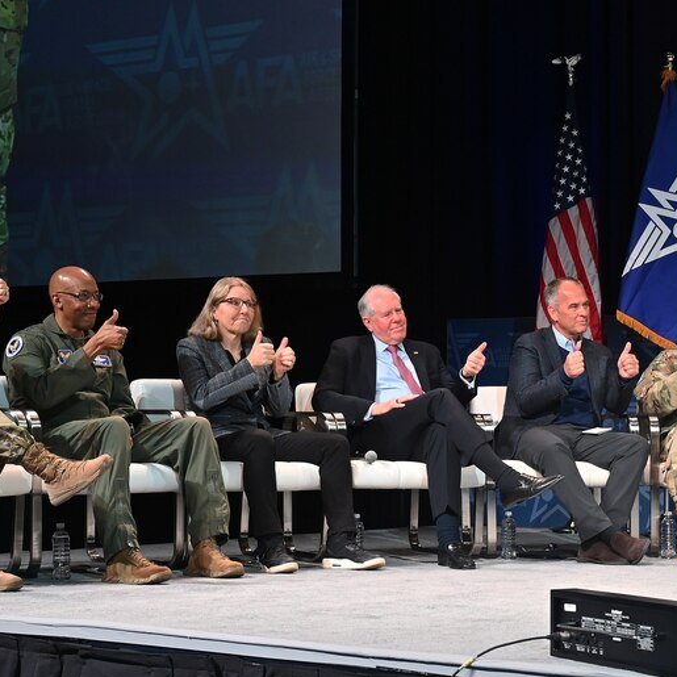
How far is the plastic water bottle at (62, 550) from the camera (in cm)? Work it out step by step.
Endpoints: (60, 521), (62, 580)
Actual span ≈ 18.4 cm
Span in the image = √((62 − 60)² + (580 − 521)²) = 59 px
Focal length ≈ 1500 px
Depth = focal length × actual span ÷ span in the image = 1500 × 18.4 ÷ 59 = 467.8 cm
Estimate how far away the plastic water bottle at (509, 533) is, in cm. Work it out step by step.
Endpoints: (506, 508), (508, 559)
Actual span ≈ 19.6 cm
Span in the image = √((508 − 506)² + (559 − 508)²) = 51 px
Depth = focal length × actual span ÷ span in the image = 1500 × 19.6 ÷ 51 = 576.5 cm
